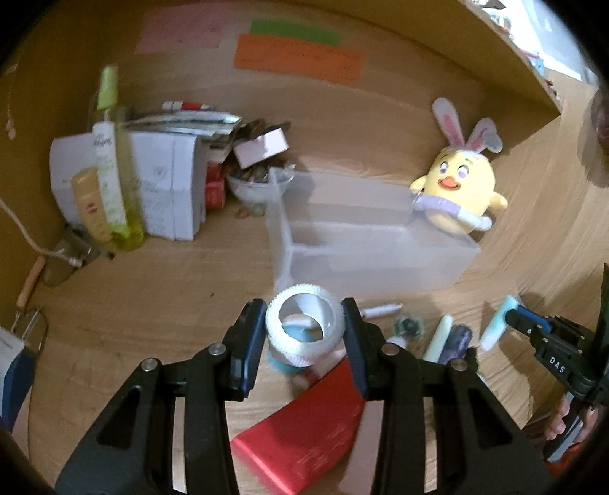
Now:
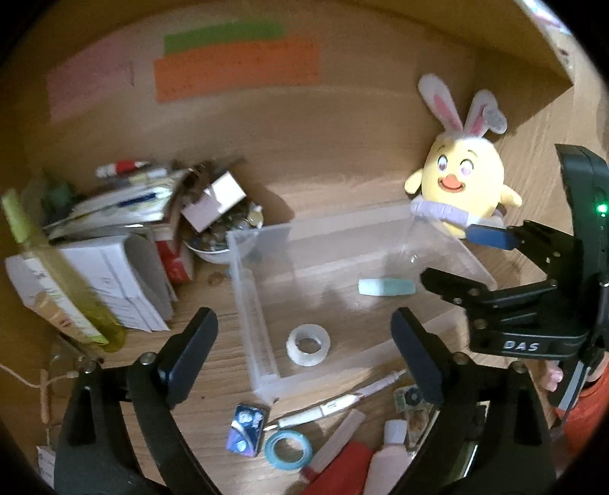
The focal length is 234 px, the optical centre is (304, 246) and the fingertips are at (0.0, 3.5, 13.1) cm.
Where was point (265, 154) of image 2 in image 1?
[305, 130]
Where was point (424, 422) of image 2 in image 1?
[422, 343]
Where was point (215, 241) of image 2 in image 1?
[254, 178]
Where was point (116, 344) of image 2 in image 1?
[133, 245]
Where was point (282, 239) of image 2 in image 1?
[306, 197]
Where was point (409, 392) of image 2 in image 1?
[406, 321]
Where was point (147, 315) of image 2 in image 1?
[179, 218]
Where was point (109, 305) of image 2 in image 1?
[144, 204]
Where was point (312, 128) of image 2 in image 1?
[346, 120]
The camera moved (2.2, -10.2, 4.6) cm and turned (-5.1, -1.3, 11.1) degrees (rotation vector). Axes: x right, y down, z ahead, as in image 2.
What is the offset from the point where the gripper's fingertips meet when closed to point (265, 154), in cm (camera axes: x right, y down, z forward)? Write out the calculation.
Same point in image 1: (305, 130)
Lens distortion: too large to triangulate
Depth: about 30.4 cm
Right of the camera: about -5.4 cm
Down from the camera: about -12.7 cm
From the fingertips = (right, down, depth) - fingertips = (-5.4, -12.7, 30.4) - (0.0, 3.5, 13.1) = (-5.4, -16.2, 17.3) cm
Would closing now pinch that exact spot? no
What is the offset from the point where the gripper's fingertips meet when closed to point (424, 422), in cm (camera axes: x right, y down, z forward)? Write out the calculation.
Same point in image 1: (422, 343)
Lens distortion: too large to triangulate
Depth: about 15.5 cm
Right of the camera: about 11.6 cm
Down from the camera: about 17.1 cm
From the fingertips = (right, down, depth) - fingertips = (11.6, 17.1, 15.5) - (0.0, 3.5, 13.1) = (11.6, 13.6, 2.4) cm
Would closing now pinch that exact spot? no
